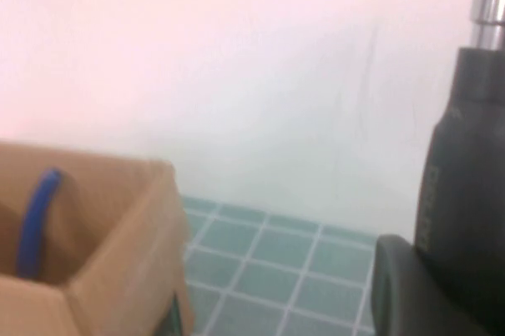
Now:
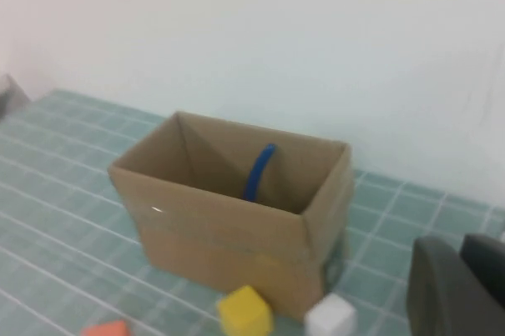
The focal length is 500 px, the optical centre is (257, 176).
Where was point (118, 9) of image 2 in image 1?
out of view
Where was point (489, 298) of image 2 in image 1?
on the gripper
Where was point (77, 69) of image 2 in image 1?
out of view
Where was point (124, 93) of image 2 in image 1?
out of view
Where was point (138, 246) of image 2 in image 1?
out of view
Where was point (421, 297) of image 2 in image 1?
on the gripper
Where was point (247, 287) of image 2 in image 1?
out of view
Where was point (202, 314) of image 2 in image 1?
out of view
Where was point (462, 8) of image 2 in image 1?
out of view
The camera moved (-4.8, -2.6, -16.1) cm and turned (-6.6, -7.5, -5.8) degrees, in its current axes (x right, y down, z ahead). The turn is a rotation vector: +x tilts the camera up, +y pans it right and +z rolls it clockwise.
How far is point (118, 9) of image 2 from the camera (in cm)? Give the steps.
Match in image 1: out of view, so can't triangulate
Depth ≈ 75.4 cm
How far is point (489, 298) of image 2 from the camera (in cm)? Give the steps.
Match in image 1: it moves with the camera, so can't triangulate
Depth ≈ 8.6 cm
